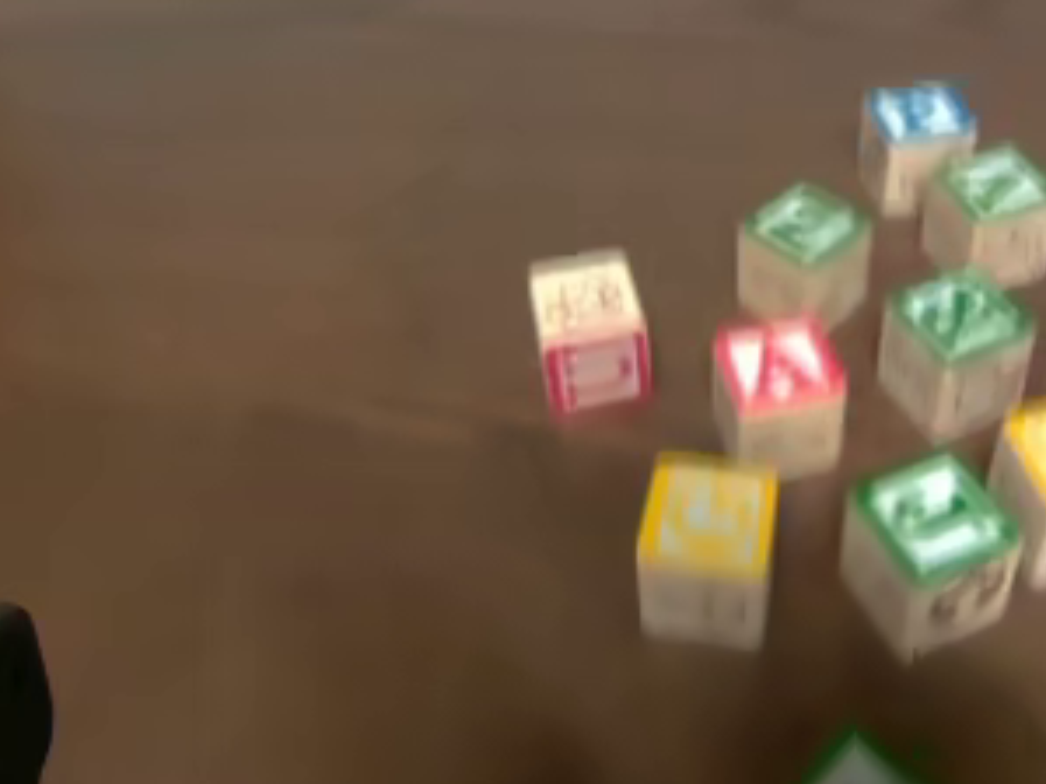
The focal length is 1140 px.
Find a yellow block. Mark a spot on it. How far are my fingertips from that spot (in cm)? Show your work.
Where the fingertips would meet: pixel (573, 673), depth ≈ 9.5 cm
Yellow block: pixel (711, 498), depth ≈ 27.1 cm
Forward = object depth - fingertip depth = 27.1 - 9.5 = 17.6 cm
Right of the fingertips ≈ 3.1 cm
Down from the fingertips ≈ 2.1 cm
Distance = √(forward² + right² + down²) = √(17.6² + 3.1² + 2.1²) = 18.0 cm
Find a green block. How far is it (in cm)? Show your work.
Pixel: (932, 512)
Edges: (902, 471), (972, 567)
Size in the image = √((972 - 902)² + (567 - 471)²) = 119 px
True size ≈ 2.7 cm
Depth = focal length × true size / size in the image = 1140 × 2.7 / 119 = 25.9 cm
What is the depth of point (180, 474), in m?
0.331
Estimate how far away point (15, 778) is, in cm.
9.1
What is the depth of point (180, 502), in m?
0.323
